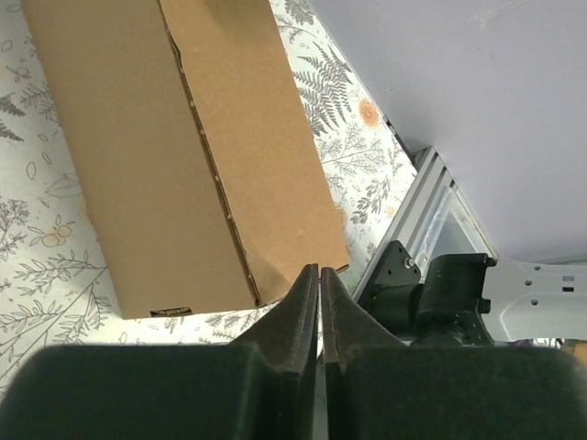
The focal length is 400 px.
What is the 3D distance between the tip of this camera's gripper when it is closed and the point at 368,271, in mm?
343

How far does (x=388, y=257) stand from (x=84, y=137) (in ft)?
1.173

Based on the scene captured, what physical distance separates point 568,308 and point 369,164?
0.981 ft

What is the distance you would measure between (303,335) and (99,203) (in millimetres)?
242

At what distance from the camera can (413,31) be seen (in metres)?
0.533

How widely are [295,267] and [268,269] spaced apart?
1.5 cm

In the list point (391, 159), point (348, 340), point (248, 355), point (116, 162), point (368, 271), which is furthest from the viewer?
point (391, 159)

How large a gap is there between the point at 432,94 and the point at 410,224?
0.663ft

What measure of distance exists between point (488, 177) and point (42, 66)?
1.990 feet

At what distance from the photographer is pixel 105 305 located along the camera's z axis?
295 mm

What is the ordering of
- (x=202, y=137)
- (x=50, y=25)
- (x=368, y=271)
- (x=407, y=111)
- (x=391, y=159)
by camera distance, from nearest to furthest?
(x=202, y=137) < (x=50, y=25) < (x=368, y=271) < (x=391, y=159) < (x=407, y=111)

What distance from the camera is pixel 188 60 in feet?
0.541

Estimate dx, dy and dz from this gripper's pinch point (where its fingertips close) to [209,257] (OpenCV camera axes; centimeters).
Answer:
(-4.8, -0.4, 3.0)

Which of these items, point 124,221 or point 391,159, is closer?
point 124,221

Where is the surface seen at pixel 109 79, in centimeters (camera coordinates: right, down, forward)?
(-9.7, -7.5, 21.8)

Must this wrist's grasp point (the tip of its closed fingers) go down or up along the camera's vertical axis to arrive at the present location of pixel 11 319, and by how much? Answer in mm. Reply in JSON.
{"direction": "down", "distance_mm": 42}

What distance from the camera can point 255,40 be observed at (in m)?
0.189

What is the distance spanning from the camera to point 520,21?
468mm

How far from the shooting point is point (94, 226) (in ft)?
0.983

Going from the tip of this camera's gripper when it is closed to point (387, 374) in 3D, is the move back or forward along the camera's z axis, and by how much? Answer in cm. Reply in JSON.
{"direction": "back", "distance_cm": 11.7}

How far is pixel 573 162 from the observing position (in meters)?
0.550

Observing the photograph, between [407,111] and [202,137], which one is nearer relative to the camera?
[202,137]

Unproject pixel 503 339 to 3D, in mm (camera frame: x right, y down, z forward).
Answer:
(187, 107, 333)

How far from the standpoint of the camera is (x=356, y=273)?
0.467 m

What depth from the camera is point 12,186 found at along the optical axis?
0.907 feet

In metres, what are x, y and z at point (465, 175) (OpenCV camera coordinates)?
(0.294, -0.076, 0.650)

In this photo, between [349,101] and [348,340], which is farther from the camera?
[349,101]
